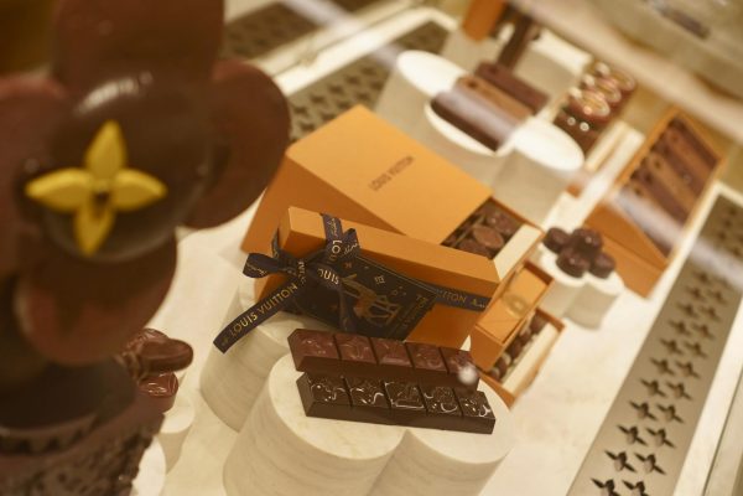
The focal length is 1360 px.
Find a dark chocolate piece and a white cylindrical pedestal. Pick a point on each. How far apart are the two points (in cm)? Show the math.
Dark chocolate piece: at (396, 403), depth ~ 87.0 cm
White cylindrical pedestal: at (247, 360), depth ~ 91.5 cm
Gap across the image ~ 10.3 cm
Depth gap = 91.5 - 87.0 = 4.5 cm
Distance = sqrt(gap across the image**2 + depth gap**2) = sqrt(10.3**2 + 4.5**2) = 11.2 cm
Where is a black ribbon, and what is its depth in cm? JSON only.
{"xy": [316, 275], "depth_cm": 89.1}
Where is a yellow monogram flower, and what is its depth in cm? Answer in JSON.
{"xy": [97, 189], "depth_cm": 57.7}
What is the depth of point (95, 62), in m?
0.58
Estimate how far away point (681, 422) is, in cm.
115.7
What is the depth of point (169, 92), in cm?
59.2
